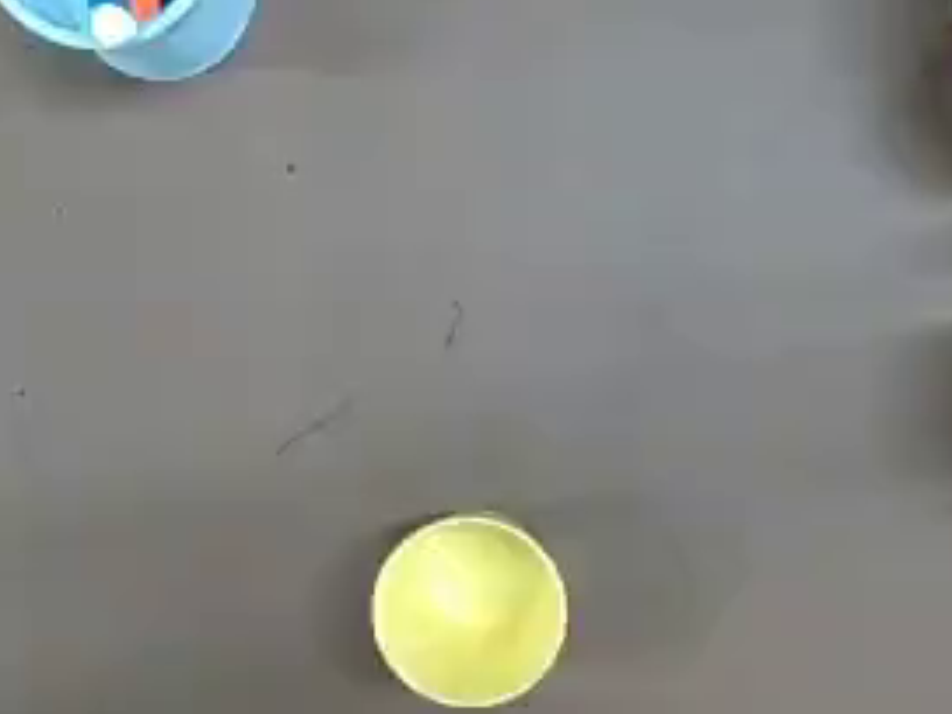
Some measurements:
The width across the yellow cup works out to 8.4 centimetres.
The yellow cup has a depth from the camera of 59.5 centimetres.
